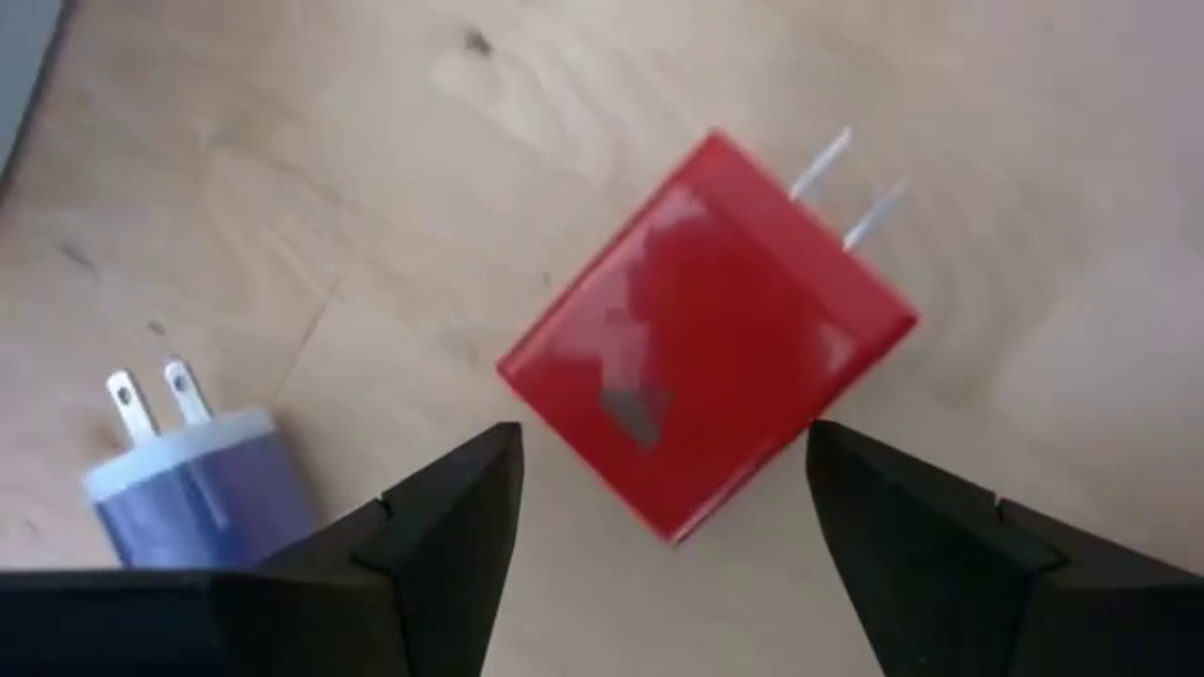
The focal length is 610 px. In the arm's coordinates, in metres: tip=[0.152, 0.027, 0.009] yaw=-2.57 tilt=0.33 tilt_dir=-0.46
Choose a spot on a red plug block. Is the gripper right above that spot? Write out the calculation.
Red plug block: at (721, 320)
Spot straight below the gripper: (663, 445)
Gap right in the picture ≈ 0.009 m
Gap up in the picture ≈ 0.023 m
Picture right, in the arm's axes = (cos(yaw), sin(yaw)) = (cos(-2.57), sin(-2.57)) = (-0.841, -0.541)
Picture up, in the arm's axes = (-sin(yaw), cos(yaw)) = (0.541, -0.841)
Move = gap right × picture right + gap up × picture up = 0.009 × (-0.841, -0.541) + 0.023 × (0.541, -0.841) = (0.005, -0.024) m
Goal = tip + move = (0.152, 0.027) + (0.005, -0.024) = (0.157, 0.003) m
Length of the move = √(0.005² + (-0.024)²) = 0.025 m
Lined up (within 0.02 m)? 0.025 ≥ 0.02, so no
